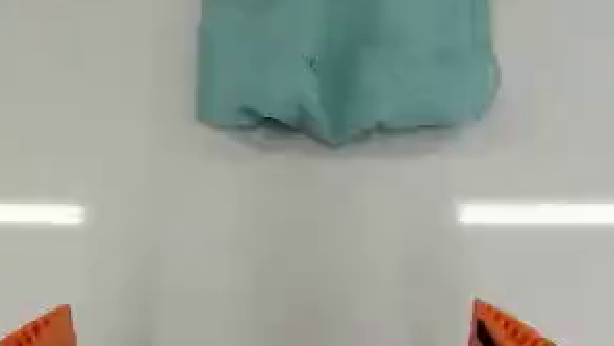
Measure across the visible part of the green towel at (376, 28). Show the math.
Real size ≈ 20.9 cm
Opposite edges: (198, 41), (488, 20)
Size in pixels = √((488 - 198)² + (41 - 20)²) = 291 px
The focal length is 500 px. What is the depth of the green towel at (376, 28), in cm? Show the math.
Depth = focal length · real size / size in pixels = 500 · 20.9 / 291 = 35.9 cm
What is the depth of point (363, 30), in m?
0.34
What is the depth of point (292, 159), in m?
0.33
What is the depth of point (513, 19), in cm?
38.1
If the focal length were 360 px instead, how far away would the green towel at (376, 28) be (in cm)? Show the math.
Depth = focal length · real size / size in pixels = 360 · 20.9 / 291 = 25.9 cm
